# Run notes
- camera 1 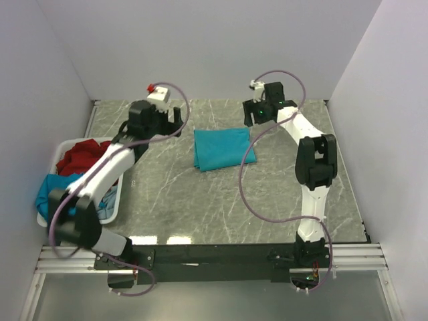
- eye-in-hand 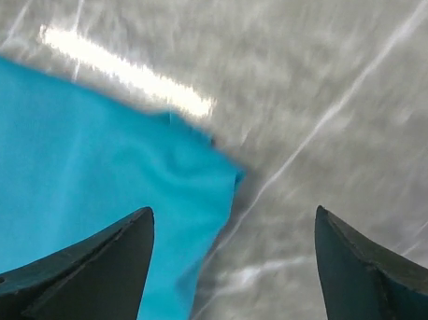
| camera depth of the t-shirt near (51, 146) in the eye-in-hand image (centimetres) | 25 |
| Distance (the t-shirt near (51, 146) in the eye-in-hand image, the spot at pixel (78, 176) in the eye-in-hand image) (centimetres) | 3 |
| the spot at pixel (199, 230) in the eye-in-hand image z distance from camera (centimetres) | 22 |
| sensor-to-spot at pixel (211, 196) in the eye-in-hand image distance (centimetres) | 22 |
